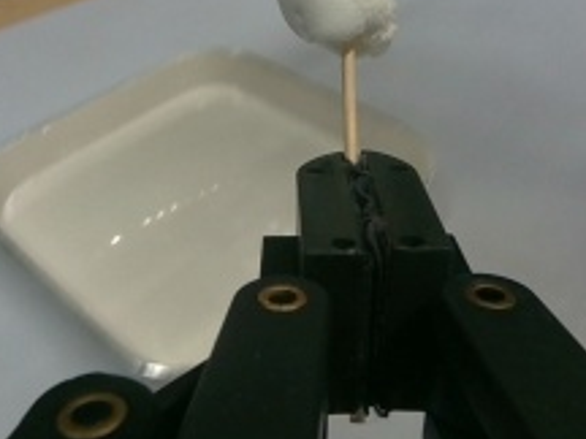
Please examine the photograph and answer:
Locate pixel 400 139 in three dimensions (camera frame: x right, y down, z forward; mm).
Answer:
(47, -35, 256)

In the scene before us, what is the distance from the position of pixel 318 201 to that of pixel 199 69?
0.232 metres

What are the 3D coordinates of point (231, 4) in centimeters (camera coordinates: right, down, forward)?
(-4.0, -14.3, 38.3)

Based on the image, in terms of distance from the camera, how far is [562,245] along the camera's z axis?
233mm

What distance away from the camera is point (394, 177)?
0.329 ft

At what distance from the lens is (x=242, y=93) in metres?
0.305

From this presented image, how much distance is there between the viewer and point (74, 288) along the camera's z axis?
0.220 metres

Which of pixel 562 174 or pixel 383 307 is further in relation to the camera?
pixel 562 174

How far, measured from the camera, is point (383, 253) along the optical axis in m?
0.082

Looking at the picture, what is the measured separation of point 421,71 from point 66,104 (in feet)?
0.631

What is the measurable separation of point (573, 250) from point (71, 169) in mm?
217

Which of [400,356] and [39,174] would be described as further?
[39,174]

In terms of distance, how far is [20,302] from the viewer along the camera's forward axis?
0.218m

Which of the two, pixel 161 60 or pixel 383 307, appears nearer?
pixel 383 307

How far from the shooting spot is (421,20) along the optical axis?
36.3cm

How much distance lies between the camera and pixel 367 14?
128 millimetres

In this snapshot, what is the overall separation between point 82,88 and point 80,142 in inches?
2.31
